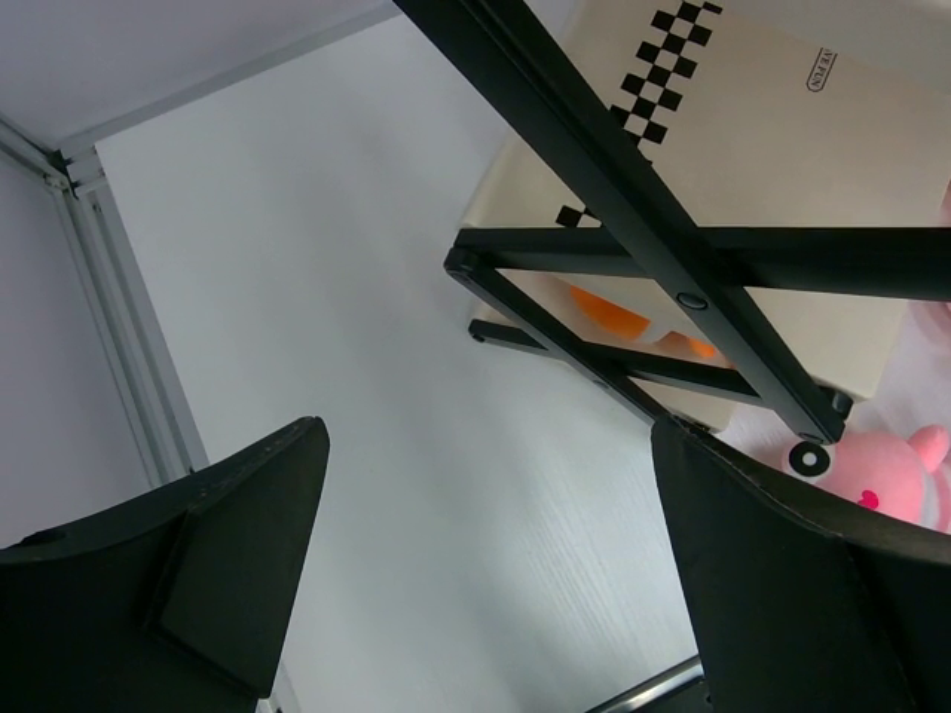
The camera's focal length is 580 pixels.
In the direction the fingers point, how far is the pink animal ahead of the jaws? 0.13m
Left or right of the claw is the pink animal? Right
